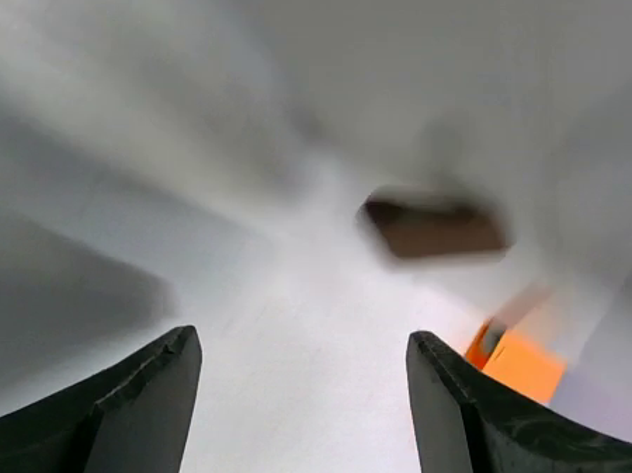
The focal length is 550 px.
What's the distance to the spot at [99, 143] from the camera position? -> 11.5 centimetres
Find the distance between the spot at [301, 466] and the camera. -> 25.3 centimetres
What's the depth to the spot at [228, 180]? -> 14.4 centimetres
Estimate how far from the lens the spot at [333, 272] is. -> 19.8 centimetres
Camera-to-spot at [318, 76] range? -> 13.5 centimetres
